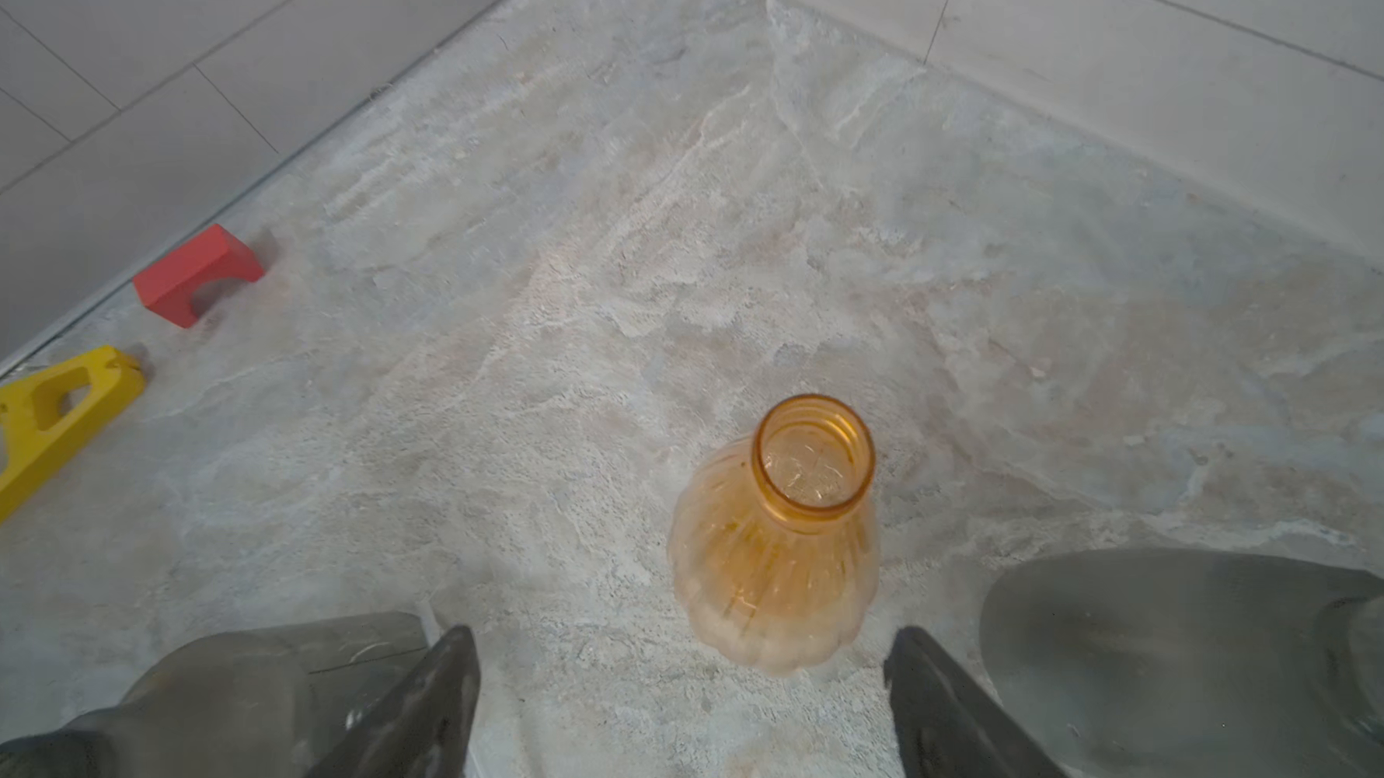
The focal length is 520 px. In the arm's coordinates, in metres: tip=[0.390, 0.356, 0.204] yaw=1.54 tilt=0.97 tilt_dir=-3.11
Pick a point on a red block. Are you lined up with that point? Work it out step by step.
Red block: at (210, 256)
Spot straight below the gripper: (717, 658)
Offset right in the image ≈ -0.337 m
Offset up in the image ≈ 0.221 m
Image right, in the arm's axes = (cos(yaw), sin(yaw)) = (cos(1.54), sin(1.54)) = (0.031, 1.000)
Image up, in the arm's axes = (-sin(yaw), cos(yaw)) = (-1.000, 0.031)
Move = offset right × image right + offset up × image up = -0.337 × (0.031, 1.000) + 0.221 × (-1.000, 0.031) = (-0.231, -0.330) m
Target = tip + move = (0.390, 0.356) + (-0.231, -0.330) = (0.159, 0.026) m
Length of the move = √((-0.231)² + (-0.330)²) = 0.403 m
Lined up (within 0.02 m)? 0.403 ≥ 0.02, so no
